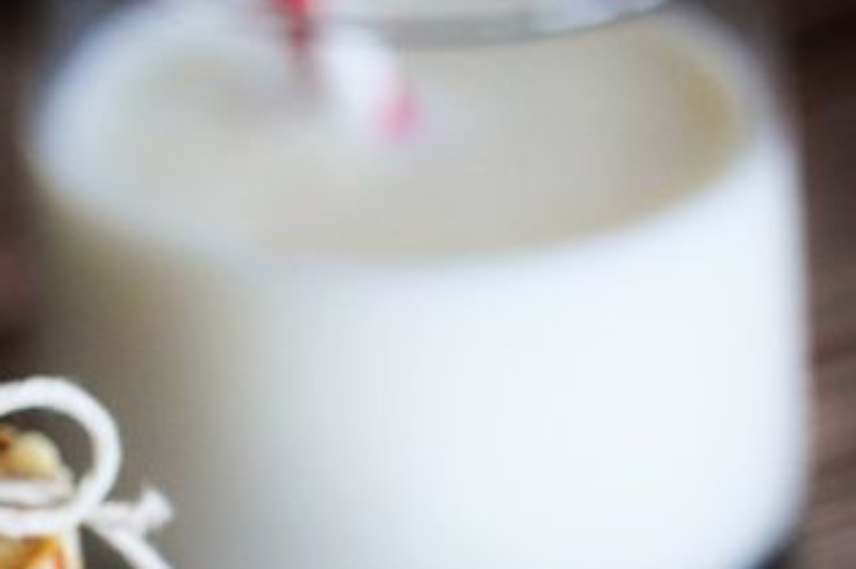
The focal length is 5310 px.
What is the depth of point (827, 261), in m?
0.669
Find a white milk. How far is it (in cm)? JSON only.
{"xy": [437, 318], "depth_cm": 53.2}
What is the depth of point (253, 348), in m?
0.539
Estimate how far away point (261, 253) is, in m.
0.536
